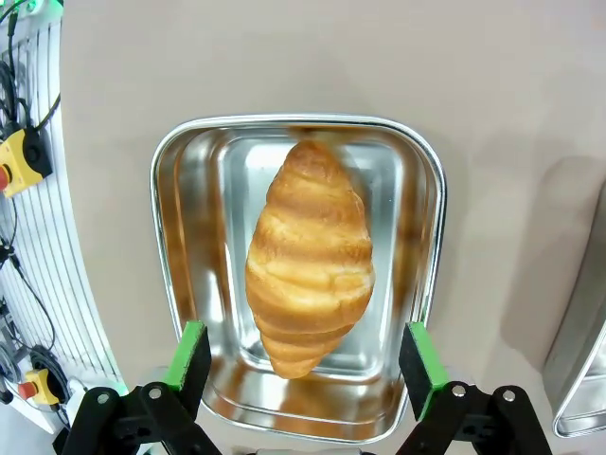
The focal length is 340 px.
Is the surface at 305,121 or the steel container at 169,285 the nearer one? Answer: the surface at 305,121
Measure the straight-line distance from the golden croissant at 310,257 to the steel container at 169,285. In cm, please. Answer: 7.3 cm
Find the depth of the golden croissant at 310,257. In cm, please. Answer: 15.9 cm
